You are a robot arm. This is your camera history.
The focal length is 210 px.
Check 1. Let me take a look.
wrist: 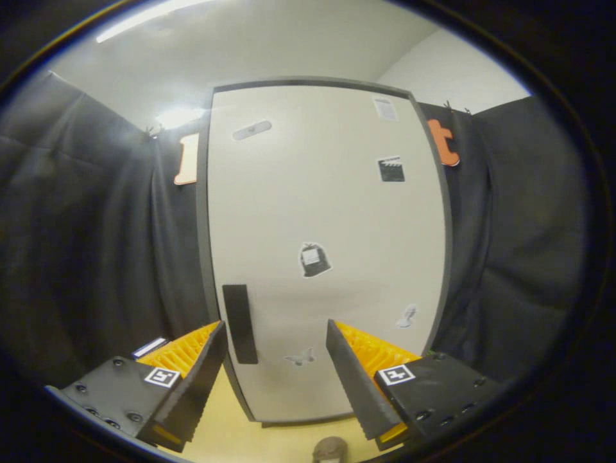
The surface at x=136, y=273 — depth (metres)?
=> 0.656 m
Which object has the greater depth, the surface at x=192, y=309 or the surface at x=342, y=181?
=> the surface at x=192, y=309
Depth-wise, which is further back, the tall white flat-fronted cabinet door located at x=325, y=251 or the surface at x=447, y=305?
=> the surface at x=447, y=305
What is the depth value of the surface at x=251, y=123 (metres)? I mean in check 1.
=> 0.244 m
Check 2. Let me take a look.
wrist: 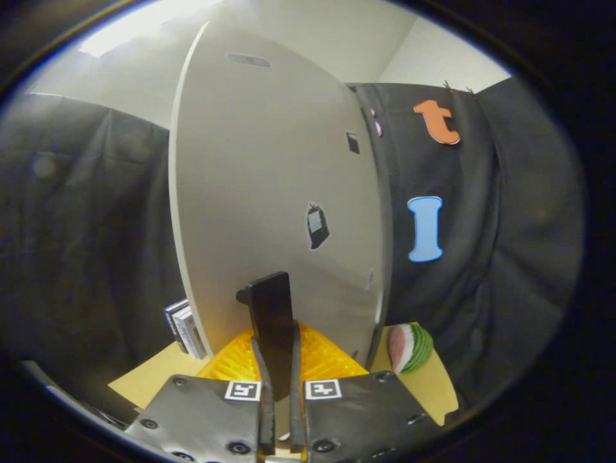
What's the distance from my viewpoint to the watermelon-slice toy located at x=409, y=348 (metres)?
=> 0.546 m
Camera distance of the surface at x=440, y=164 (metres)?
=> 0.702 m
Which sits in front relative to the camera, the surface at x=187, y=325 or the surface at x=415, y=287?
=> the surface at x=187, y=325
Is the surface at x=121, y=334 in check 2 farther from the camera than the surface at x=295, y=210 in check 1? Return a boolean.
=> true
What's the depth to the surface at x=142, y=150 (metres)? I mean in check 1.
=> 0.755 m
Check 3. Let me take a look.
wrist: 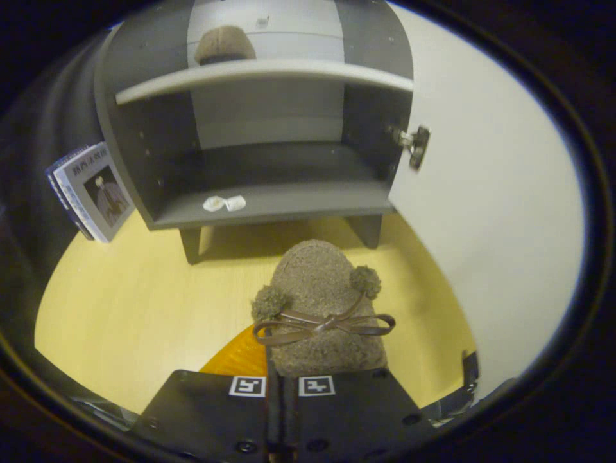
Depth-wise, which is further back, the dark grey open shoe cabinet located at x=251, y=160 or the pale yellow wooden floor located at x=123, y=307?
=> the dark grey open shoe cabinet
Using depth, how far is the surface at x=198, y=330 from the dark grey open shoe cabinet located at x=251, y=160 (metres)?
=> 0.353 m
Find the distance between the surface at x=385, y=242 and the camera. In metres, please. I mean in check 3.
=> 0.393 m
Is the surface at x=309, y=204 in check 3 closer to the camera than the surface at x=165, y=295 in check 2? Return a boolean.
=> true
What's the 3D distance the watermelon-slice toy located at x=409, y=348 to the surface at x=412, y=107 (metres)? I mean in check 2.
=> 1.081 m
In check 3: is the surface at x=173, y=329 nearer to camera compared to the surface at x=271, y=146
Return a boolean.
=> true
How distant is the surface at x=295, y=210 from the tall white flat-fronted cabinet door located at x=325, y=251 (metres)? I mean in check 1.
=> 0.067 m
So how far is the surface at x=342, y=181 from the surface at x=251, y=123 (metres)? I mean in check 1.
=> 0.150 m
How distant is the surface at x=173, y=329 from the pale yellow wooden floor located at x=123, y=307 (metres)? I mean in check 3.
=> 0.122 m
